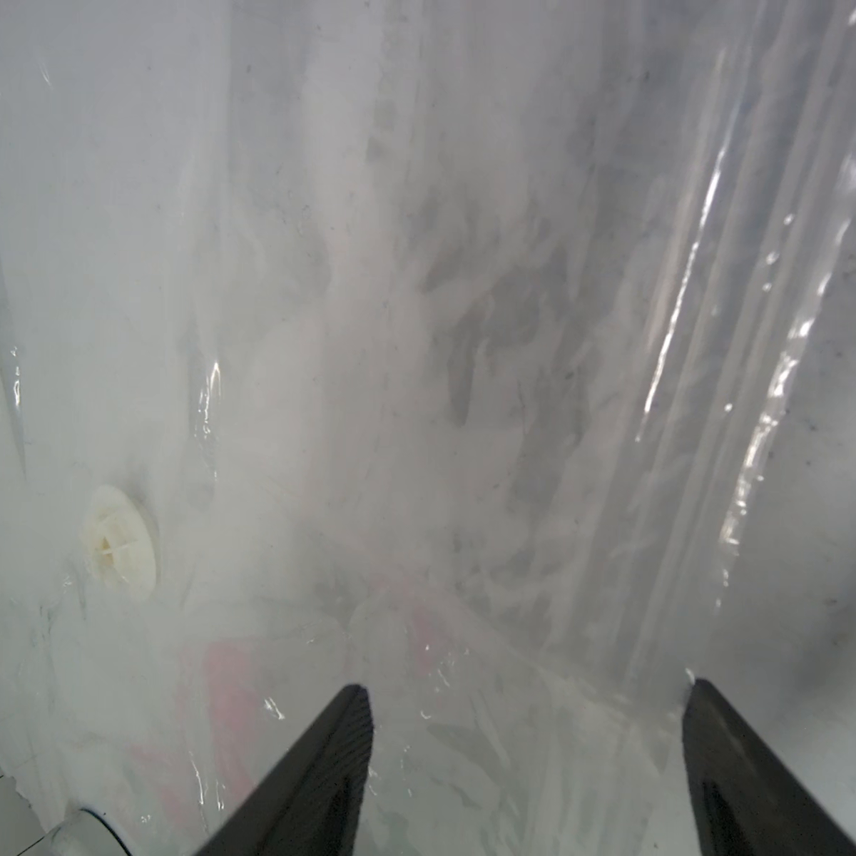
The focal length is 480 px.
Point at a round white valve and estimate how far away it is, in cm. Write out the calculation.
Position in the image: (119, 542)
Edge pixels: (107, 485), (127, 590)
Apparent size = √((127 - 107)² + (590 - 485)²) = 107 px
Physical size ≈ 4.9 cm
Depth = focal length × physical size / apparent size = 480 × 4.9 / 107 = 22.0 cm
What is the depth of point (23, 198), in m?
0.20
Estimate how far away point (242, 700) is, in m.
0.20
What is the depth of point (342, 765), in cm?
8.0
